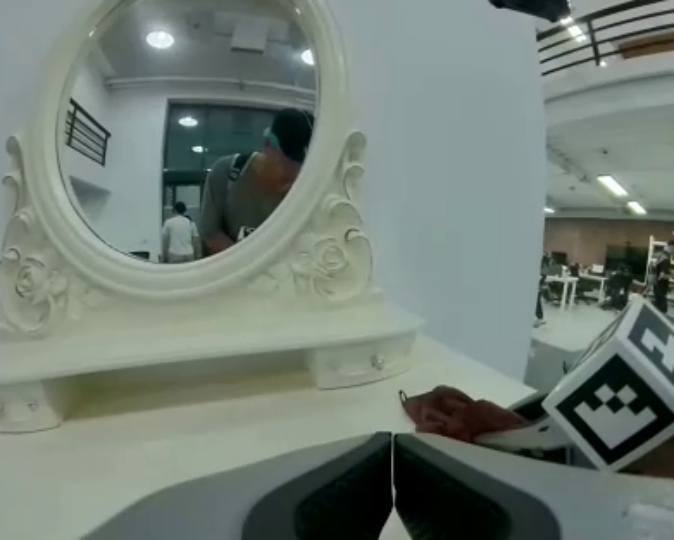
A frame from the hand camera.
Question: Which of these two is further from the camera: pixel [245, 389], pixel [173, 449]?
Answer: pixel [245, 389]

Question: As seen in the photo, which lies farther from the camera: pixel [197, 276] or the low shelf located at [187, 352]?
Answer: pixel [197, 276]

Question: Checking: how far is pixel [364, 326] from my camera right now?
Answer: 38.6 cm

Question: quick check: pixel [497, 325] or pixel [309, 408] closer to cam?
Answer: pixel [309, 408]

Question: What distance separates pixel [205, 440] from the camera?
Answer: 26.2 cm

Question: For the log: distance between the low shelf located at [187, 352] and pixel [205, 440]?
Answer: 10.7 cm

